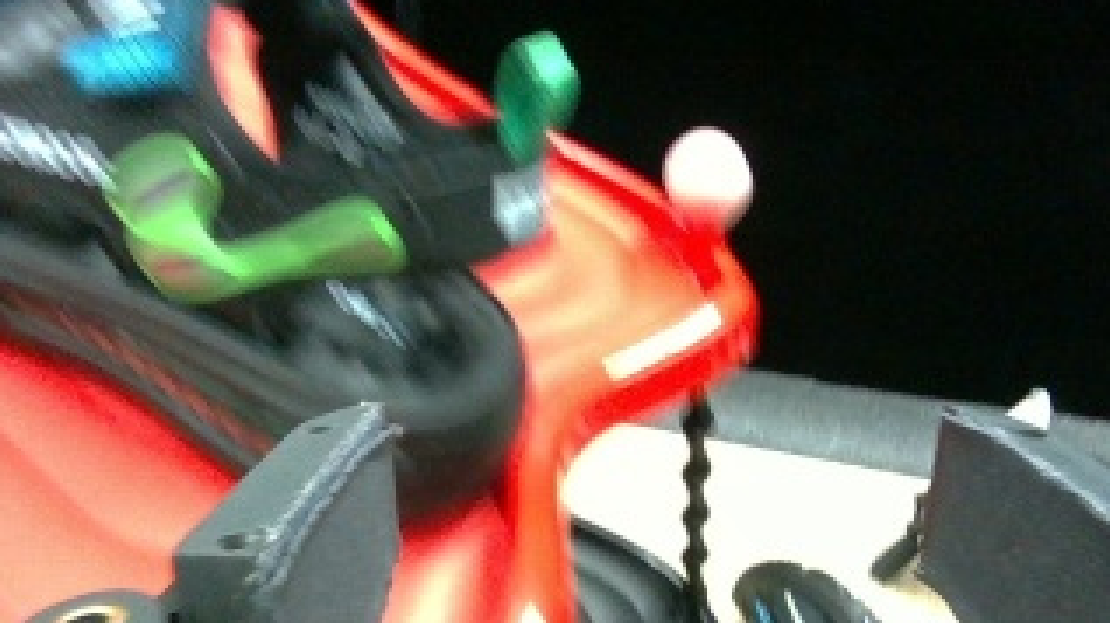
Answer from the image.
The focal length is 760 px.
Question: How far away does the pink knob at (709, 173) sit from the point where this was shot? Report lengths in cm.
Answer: 27.4

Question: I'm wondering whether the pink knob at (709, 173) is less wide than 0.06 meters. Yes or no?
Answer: yes

